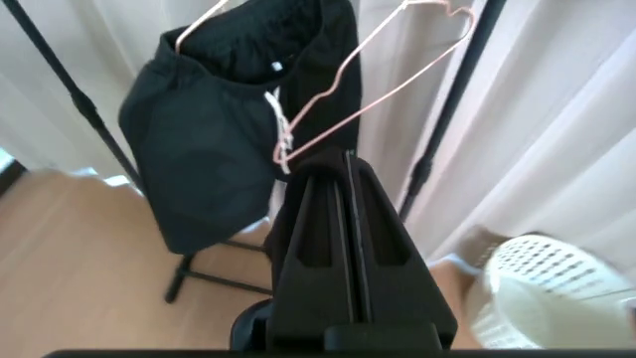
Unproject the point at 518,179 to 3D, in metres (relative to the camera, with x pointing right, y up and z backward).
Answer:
(0.546, -0.002, -0.871)

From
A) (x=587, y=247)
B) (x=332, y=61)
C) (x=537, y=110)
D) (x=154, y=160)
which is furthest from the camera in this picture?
(x=587, y=247)

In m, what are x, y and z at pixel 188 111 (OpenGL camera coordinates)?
(-0.183, 0.096, -0.466)

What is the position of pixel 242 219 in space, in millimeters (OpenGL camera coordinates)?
(-166, -93, -744)

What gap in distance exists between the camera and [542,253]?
1.144 metres

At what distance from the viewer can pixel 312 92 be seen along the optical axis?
1.910 feet

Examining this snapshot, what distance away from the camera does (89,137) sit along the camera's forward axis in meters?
1.313

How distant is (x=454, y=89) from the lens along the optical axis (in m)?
0.469

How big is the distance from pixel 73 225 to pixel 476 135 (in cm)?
169.9

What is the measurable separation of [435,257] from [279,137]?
1013 millimetres

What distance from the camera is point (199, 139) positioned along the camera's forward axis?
1.656ft

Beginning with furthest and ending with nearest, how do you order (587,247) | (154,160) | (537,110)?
(587,247) → (537,110) → (154,160)

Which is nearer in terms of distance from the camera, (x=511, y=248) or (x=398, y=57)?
(x=398, y=57)

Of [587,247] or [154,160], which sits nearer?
[154,160]

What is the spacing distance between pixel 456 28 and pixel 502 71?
0.604 feet

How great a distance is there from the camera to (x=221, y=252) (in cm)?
141.5

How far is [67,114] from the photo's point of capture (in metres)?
1.210

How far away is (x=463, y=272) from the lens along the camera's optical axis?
1354 millimetres

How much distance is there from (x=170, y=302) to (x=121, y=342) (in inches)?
8.03

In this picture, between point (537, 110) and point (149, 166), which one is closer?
point (149, 166)

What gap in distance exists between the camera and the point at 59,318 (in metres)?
1.236

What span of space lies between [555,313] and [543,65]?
103.2cm

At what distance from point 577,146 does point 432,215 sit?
19.61 inches
